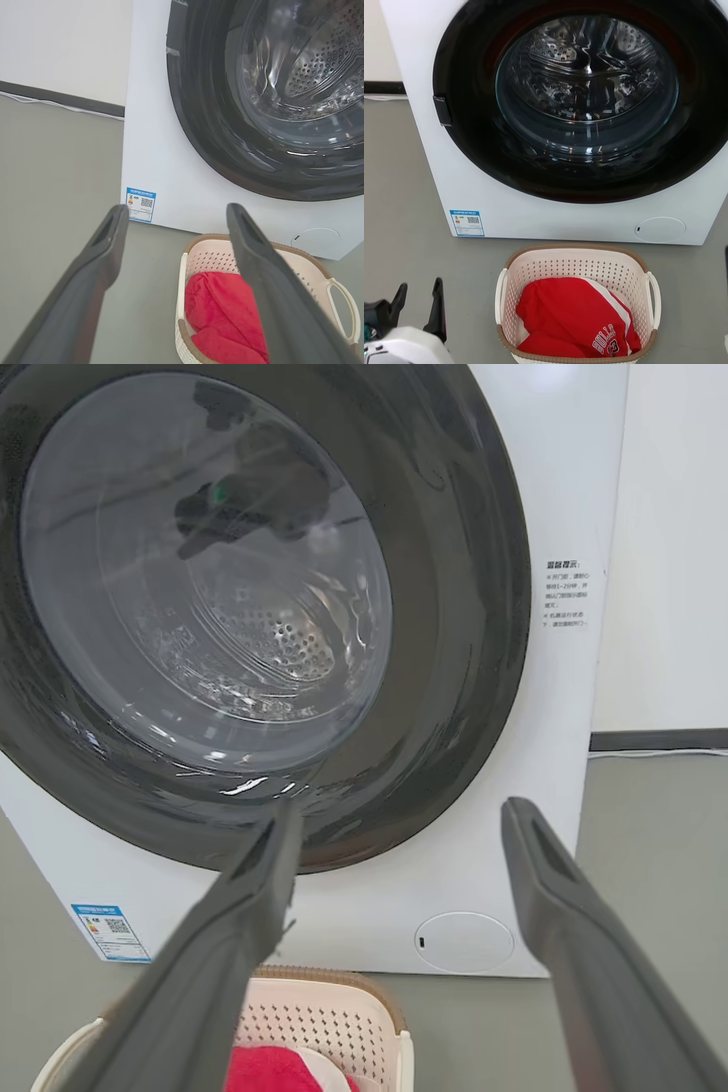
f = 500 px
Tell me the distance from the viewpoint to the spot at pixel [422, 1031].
0.574 m

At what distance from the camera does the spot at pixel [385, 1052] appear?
0.484 m

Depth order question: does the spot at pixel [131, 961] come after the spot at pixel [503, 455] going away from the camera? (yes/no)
yes

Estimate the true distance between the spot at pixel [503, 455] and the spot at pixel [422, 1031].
0.587 m

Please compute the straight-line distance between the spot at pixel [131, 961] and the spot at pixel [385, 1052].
0.401 m

